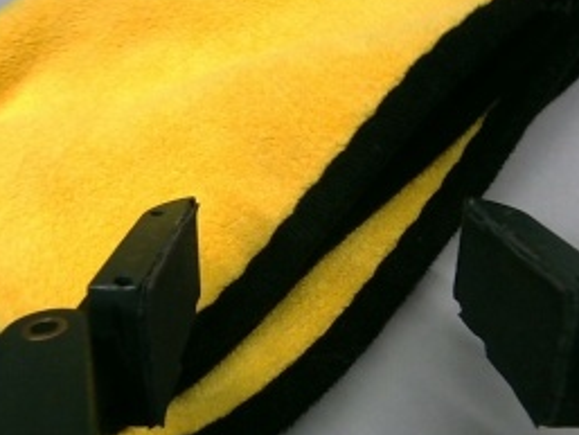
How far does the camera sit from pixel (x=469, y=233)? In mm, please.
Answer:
~87 millimetres
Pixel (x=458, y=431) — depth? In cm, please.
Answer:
~10.9 centimetres
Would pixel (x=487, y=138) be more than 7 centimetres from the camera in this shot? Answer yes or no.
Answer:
yes
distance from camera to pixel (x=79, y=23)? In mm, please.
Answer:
~158 millimetres
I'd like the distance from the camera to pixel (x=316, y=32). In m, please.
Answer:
~0.142 metres
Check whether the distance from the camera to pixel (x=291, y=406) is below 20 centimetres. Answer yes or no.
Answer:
yes
